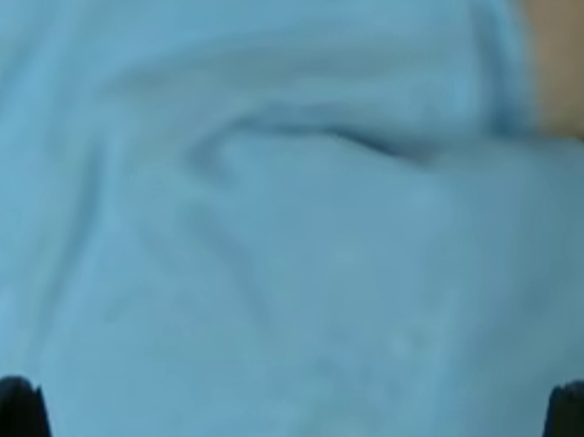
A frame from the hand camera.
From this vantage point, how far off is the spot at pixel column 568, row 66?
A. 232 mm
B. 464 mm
A
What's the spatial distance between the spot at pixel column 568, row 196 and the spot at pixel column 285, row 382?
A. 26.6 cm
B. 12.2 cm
B
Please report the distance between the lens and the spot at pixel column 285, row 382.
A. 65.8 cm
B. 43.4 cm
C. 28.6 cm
C
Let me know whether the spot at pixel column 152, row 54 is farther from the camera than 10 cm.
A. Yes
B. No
A
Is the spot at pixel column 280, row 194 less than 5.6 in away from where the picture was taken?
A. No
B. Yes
A
